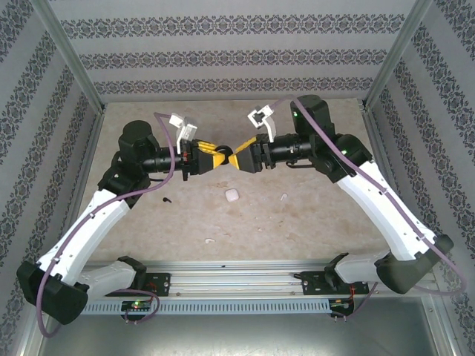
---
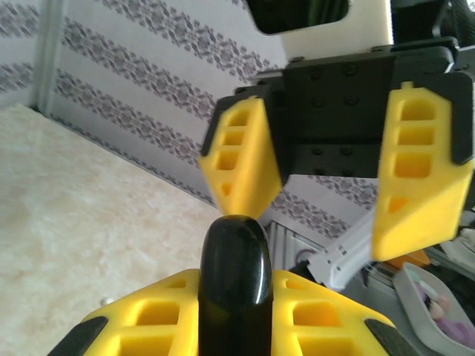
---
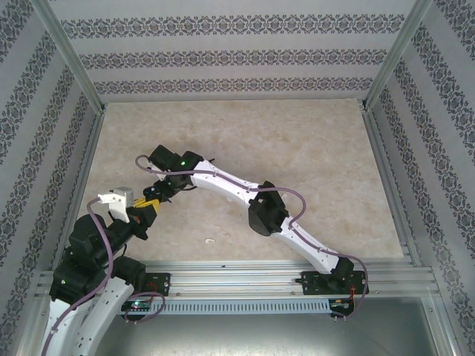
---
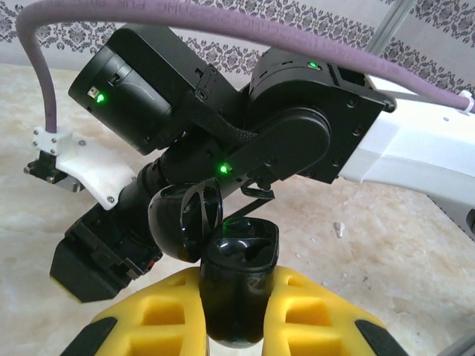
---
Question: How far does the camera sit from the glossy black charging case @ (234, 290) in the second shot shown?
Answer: 7.2 cm.

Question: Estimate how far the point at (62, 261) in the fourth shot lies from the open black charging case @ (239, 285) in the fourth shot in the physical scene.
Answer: 20.0 cm.

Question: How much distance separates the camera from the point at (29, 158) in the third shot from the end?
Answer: 61.0 cm.

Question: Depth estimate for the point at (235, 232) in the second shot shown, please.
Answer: 8.2 cm.

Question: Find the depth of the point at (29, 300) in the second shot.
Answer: 40.4 cm.

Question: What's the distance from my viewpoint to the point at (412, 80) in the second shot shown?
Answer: 11.3 cm.

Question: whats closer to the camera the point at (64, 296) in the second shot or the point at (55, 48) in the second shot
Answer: The point at (64, 296) in the second shot.

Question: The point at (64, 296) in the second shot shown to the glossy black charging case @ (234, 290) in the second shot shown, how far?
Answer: 46.0 cm.

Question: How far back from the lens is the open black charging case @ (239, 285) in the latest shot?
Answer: 7.1 cm.

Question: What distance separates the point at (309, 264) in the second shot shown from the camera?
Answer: 49.1 cm.

